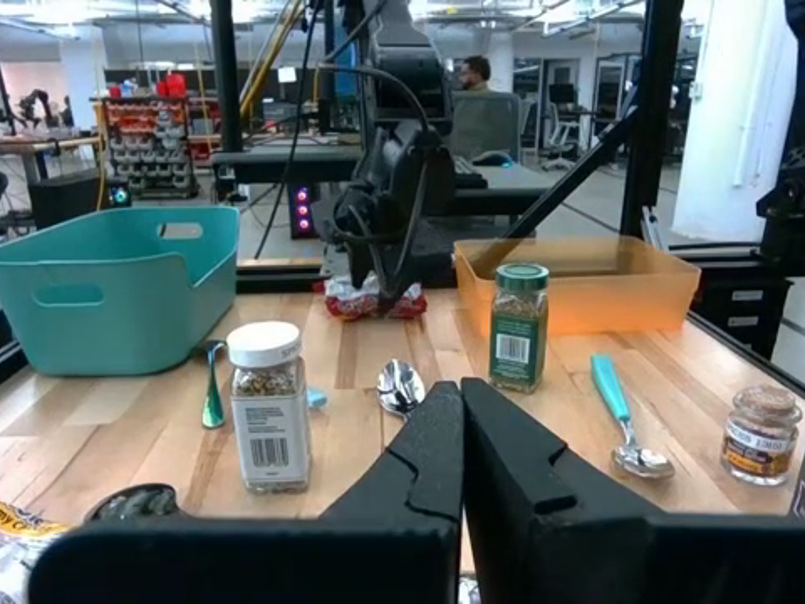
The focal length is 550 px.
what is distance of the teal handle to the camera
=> 46.7 centimeters
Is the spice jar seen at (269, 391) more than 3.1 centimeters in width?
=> Yes
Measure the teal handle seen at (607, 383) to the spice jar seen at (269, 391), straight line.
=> 29.0 centimeters
